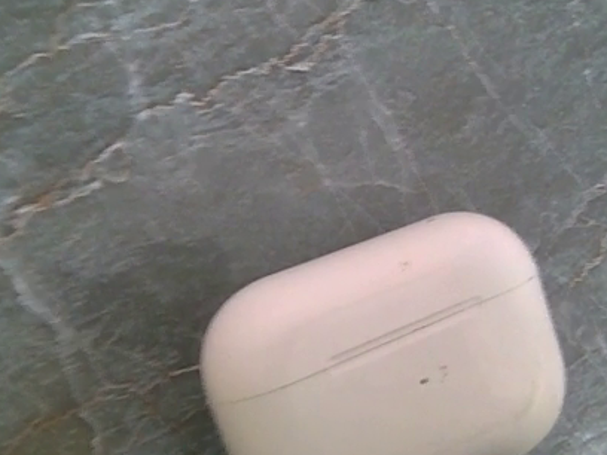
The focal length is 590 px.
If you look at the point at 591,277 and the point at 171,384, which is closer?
the point at 171,384

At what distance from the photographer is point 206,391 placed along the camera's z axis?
9.9cm

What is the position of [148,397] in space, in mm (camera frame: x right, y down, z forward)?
(-26, 28, 96)

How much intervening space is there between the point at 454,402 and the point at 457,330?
11 mm

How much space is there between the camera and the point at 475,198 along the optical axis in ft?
0.383

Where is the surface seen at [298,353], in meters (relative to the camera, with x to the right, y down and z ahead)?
(-0.001, 0.018, 0.083)

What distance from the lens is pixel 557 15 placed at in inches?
5.01

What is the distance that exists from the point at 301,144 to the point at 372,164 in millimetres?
14

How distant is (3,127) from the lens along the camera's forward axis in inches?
3.78

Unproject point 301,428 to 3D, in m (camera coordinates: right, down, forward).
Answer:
(0.000, 0.029, 0.082)

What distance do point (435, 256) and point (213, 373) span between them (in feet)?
0.126

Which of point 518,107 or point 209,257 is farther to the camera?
point 518,107

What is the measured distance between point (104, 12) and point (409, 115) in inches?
2.26

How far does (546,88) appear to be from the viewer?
0.124 metres

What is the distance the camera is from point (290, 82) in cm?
11.0

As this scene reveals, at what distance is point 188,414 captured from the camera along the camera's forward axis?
0.098 m

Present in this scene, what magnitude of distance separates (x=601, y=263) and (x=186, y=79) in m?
0.093

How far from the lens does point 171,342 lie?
9.8 cm

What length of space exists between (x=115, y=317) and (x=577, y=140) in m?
0.100

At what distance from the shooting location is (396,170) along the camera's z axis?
11.3 cm

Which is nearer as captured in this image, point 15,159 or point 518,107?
point 15,159
